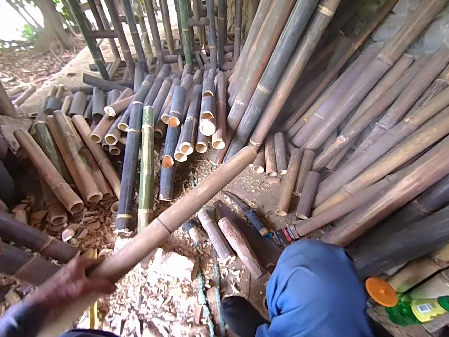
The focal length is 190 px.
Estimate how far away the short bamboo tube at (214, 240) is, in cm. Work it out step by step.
Endpoints: (200, 210), (230, 262)
True size ≈ 25.5 cm
Size in pixels = √((230 - 200)² + (262 - 210)²) = 60 px
Distance = focal length · true size / size in pixels = 190 · 25.5 / 60 = 80.8 cm
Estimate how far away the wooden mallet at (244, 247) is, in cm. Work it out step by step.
Endpoints: (221, 218), (262, 275)
True size ≈ 28.0 cm
Size in pixels = √((262 - 221)² + (275 - 218)²) = 70 px
Distance = focal length · true size / size in pixels = 190 · 28.0 / 70 = 76.0 cm
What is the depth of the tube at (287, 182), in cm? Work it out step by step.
Endpoints: (298, 148), (280, 215)
True size ≈ 34.8 cm
Size in pixels = √((298 - 280)² + (215 - 148)²) = 69 px
Distance = focal length · true size / size in pixels = 190 · 34.8 / 69 = 95.8 cm
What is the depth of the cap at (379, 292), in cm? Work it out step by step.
Endpoints: (368, 278), (395, 305)
True size ≈ 12.0 cm
Size in pixels = √((395 - 368)² + (305 - 278)²) = 38 px
Distance = focal length · true size / size in pixels = 190 · 12.0 / 38 = 60.0 cm
